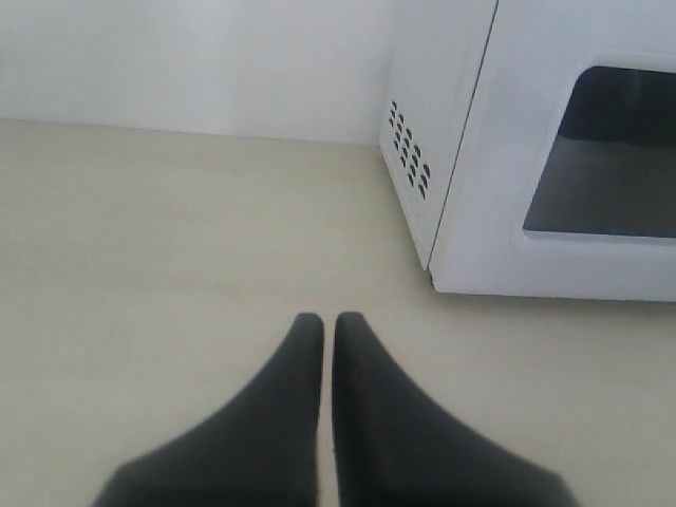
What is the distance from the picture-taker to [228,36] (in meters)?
0.573

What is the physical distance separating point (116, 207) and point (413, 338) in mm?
302

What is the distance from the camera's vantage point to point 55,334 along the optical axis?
0.356 meters

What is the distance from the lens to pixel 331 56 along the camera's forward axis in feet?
1.952

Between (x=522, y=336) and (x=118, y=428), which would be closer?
(x=118, y=428)

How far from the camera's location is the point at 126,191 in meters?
0.517

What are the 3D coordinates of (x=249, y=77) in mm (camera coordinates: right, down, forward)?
(-99, -176, 601)

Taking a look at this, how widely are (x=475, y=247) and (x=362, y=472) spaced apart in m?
0.344

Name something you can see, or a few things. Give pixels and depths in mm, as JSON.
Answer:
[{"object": "white wall", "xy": [191, 54], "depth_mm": 581}]

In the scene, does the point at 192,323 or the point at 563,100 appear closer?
the point at 563,100

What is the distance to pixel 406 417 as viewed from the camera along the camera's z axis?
0.073m

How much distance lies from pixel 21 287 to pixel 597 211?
430 mm

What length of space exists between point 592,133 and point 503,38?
0.311ft

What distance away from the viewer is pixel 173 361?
0.345 meters

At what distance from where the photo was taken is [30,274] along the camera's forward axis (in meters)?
0.403

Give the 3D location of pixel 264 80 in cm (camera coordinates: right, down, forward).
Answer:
(-8.3, -17.3, 60.5)

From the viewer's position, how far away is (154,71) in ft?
1.930

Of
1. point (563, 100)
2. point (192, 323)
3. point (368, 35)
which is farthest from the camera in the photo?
point (368, 35)
